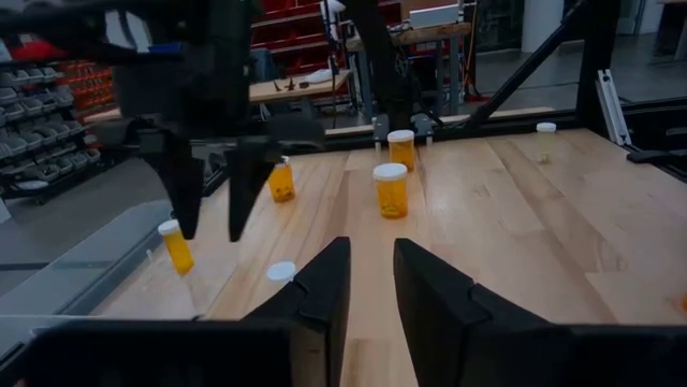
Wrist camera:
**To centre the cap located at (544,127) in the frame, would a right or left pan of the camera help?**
right

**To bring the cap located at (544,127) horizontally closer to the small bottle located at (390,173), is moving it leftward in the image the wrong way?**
no

